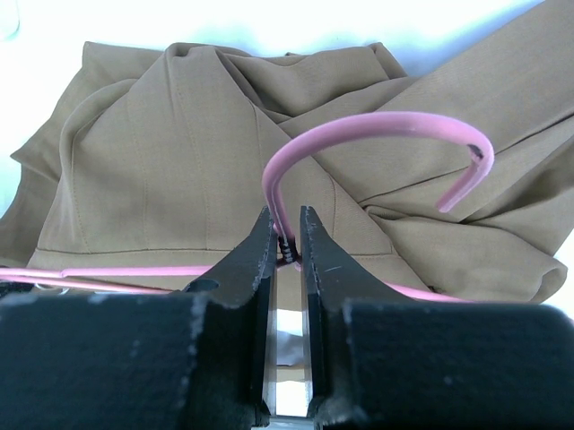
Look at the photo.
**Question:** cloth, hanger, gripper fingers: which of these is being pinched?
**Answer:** hanger

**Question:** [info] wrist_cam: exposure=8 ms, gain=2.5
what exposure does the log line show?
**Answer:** 8 ms

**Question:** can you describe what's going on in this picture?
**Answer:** a black two-fingered gripper is holding a pink hanger right around the base of its hook. behind it, a rumpled brownish cloth is lying on a white surface.

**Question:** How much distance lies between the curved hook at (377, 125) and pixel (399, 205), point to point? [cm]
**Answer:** Around 17.9 cm.

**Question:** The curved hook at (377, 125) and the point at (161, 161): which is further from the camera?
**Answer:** The point at (161, 161).

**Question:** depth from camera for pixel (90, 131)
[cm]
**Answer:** Around 26.5 cm.

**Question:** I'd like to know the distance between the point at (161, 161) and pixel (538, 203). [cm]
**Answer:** Around 27.5 cm.

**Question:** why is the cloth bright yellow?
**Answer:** it isn't, it's a brownish taupe

